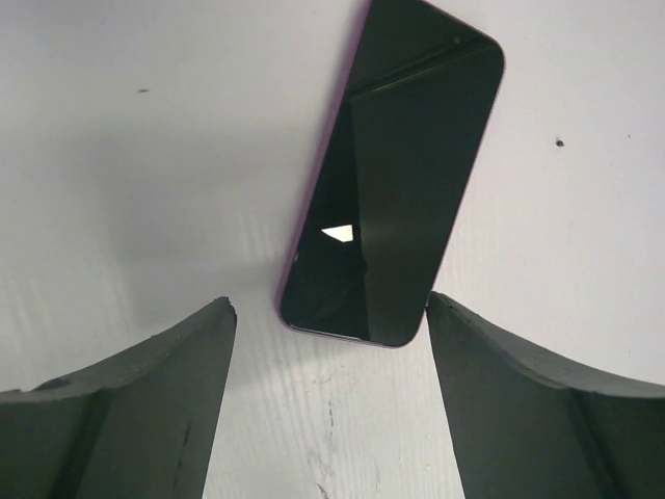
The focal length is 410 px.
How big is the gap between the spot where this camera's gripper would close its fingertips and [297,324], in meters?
0.032

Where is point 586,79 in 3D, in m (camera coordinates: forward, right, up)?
(0.210, 0.132, 0.092)

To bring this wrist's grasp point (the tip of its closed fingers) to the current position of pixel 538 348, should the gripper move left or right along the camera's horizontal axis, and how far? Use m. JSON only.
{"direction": "right", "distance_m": 0.049}

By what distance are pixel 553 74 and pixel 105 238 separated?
220 millimetres

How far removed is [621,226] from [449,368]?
18.8 cm

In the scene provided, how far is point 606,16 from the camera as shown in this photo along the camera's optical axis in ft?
0.677

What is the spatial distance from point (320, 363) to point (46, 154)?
0.137 meters

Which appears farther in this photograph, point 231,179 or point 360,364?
point 360,364

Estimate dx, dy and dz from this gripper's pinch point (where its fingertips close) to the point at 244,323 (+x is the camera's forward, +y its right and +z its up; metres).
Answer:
(0.025, -0.037, -0.012)

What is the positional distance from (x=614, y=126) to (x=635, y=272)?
94 millimetres

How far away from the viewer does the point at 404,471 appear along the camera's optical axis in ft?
0.723

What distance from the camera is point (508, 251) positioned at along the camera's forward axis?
215 millimetres

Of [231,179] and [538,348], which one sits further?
[231,179]

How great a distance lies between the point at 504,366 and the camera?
8.3 centimetres

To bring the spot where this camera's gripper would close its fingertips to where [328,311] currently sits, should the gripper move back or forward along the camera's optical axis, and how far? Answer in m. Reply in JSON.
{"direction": "forward", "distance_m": 0.030}

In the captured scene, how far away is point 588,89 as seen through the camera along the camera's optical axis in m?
0.212

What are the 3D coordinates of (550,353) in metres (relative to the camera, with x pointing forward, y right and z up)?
(0.090, 0.049, -0.022)

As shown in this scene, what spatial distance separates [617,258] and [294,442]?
0.709 feet

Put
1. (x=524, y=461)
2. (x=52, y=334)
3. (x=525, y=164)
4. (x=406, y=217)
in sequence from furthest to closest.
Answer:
1. (x=525, y=164)
2. (x=406, y=217)
3. (x=52, y=334)
4. (x=524, y=461)

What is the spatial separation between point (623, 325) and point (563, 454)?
247 mm

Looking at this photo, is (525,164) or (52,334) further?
(525,164)

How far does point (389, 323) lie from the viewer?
19.1cm

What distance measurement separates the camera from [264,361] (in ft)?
0.592

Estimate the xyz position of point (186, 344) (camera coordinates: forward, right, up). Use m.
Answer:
(0.103, -0.037, -0.023)

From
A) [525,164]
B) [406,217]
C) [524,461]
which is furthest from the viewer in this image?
[525,164]

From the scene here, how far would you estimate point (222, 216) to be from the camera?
16.2 centimetres

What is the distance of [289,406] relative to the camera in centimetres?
18.9
